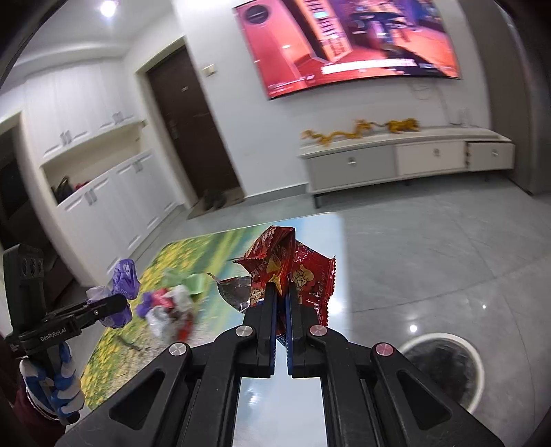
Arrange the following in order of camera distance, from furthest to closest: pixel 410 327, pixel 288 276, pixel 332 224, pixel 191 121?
pixel 191 121
pixel 410 327
pixel 332 224
pixel 288 276

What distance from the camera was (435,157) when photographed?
42.92 inches

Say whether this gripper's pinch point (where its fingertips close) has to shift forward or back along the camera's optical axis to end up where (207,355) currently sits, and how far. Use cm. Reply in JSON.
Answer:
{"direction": "back", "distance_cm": 6.1}

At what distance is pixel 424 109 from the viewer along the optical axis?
1.131 metres

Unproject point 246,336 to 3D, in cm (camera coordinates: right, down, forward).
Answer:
(-1.3, 3.9, 7.4)

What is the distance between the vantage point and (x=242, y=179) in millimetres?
1797

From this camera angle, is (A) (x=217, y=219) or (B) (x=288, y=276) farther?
(A) (x=217, y=219)

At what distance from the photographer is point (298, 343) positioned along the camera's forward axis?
72 mm

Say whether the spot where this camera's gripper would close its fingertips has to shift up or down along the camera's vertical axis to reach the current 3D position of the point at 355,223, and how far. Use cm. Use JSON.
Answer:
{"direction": "up", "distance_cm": 10.1}

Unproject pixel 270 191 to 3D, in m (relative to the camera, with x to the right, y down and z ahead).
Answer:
(-0.082, -0.375, 1.817)

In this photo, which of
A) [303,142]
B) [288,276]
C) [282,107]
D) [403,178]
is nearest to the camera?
[288,276]

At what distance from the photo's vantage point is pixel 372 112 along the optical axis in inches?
49.57

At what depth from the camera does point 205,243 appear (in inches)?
22.32

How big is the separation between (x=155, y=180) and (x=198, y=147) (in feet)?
2.142

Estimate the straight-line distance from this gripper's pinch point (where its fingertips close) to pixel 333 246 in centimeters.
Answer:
28.5

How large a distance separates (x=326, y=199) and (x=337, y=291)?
4.313ft

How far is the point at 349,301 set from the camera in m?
0.285

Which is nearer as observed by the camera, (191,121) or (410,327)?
(410,327)

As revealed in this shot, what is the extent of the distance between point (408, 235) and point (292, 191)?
104.0 centimetres

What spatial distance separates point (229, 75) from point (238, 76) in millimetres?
74

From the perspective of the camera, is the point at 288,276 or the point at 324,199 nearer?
the point at 288,276

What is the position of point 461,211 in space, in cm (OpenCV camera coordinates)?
(110.9, -13.8, 93.9)

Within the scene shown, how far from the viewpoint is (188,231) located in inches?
76.63

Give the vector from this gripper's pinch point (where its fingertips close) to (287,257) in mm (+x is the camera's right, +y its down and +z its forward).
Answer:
(3, -24, -12)

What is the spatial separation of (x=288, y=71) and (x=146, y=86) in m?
1.949

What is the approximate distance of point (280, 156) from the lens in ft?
5.264

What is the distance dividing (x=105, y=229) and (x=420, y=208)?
2503mm
